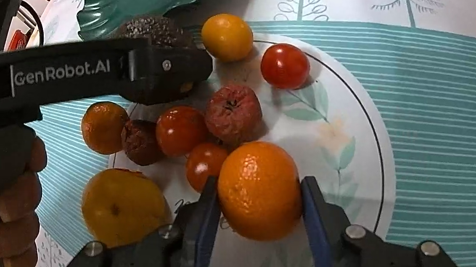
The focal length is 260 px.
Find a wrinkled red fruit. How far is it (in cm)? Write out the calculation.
Pixel: (233, 115)
Edge pixels: (213, 136), (254, 92)
Apparent size = sqrt((254 - 213)^2 + (136 - 92)^2) = 60 px
True size ≈ 3.2 cm
Distance = focal length * true size / apparent size = 260 * 3.2 / 60 = 13.9 cm
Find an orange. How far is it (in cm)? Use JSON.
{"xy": [258, 190], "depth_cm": 10.0}
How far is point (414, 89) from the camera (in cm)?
13.1
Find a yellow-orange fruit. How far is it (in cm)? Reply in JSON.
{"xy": [120, 207], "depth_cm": 11.8}
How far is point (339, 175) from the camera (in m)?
0.13
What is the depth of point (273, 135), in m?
0.15
